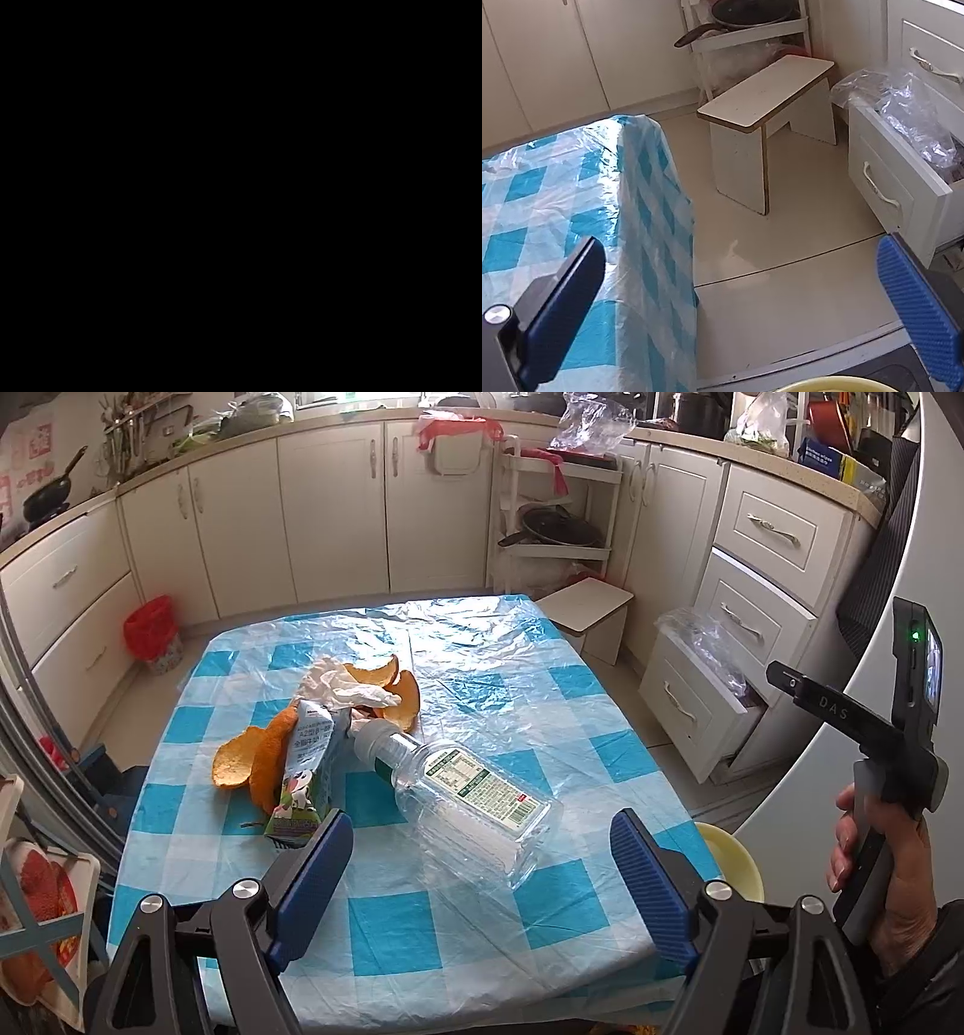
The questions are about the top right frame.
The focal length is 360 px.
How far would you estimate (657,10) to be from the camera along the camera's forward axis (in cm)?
110.3

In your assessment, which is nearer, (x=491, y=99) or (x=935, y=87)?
(x=935, y=87)

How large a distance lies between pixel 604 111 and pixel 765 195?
82.0 centimetres

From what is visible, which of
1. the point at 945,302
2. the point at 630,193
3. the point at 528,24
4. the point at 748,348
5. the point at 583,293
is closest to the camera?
the point at 945,302

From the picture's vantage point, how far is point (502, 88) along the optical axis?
3.907 ft

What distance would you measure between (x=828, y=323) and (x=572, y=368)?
0.540m

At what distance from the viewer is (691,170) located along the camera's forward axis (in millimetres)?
1085

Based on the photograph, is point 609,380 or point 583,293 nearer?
point 583,293

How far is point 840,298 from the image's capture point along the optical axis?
67.4 cm

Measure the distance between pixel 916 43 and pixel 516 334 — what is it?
2.118ft

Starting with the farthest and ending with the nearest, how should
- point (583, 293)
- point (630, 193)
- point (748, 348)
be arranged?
1. point (748, 348)
2. point (630, 193)
3. point (583, 293)

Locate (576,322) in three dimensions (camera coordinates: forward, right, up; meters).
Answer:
(0.093, -0.042, -0.038)

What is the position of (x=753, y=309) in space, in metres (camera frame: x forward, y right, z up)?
(0.703, 0.059, -0.232)

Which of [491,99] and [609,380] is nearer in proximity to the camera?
[609,380]

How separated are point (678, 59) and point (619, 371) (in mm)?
1198

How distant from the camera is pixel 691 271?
615mm

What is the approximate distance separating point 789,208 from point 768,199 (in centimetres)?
6.5

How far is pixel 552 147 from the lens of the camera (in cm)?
45.8

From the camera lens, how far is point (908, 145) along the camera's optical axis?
0.514 m

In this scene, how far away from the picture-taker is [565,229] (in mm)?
328

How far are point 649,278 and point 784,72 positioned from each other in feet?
2.308

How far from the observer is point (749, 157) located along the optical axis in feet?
2.662

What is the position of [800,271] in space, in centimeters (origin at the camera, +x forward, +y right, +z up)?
(74.5, 16.3, -16.5)
